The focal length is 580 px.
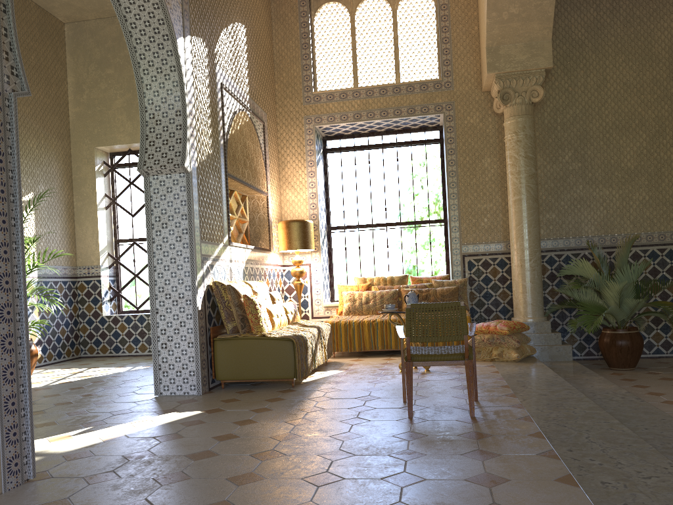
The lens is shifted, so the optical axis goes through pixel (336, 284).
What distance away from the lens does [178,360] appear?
8140 mm

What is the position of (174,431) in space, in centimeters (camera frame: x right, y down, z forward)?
(-169, 153, 609)

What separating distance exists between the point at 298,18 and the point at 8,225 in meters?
10.1

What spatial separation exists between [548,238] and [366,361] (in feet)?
15.6

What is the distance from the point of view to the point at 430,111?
40.9ft

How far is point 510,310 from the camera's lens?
1224 centimetres

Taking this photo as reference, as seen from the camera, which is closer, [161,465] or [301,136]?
[161,465]

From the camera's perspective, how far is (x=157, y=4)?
755cm

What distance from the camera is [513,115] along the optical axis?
37.2 ft

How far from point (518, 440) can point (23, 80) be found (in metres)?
5.19

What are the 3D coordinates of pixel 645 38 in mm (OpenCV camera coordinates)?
(6232, -4977, 11752)

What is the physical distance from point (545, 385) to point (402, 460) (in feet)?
11.9

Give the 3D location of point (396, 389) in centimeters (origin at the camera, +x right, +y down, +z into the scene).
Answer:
(81, 140, 779)

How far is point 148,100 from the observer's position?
8141mm

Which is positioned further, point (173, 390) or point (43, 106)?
point (43, 106)

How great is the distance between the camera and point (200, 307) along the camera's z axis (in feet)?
27.1

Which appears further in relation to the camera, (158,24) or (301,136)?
(301,136)

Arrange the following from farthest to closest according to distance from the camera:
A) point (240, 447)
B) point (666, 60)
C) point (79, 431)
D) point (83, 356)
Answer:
point (83, 356), point (666, 60), point (79, 431), point (240, 447)

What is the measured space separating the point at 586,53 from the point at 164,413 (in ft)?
35.3

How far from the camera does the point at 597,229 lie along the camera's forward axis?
11934 mm

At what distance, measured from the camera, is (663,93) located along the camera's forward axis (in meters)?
11.7

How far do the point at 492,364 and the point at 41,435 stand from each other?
6.64 metres

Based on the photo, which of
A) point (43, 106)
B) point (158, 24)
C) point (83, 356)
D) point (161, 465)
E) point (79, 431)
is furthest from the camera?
point (83, 356)
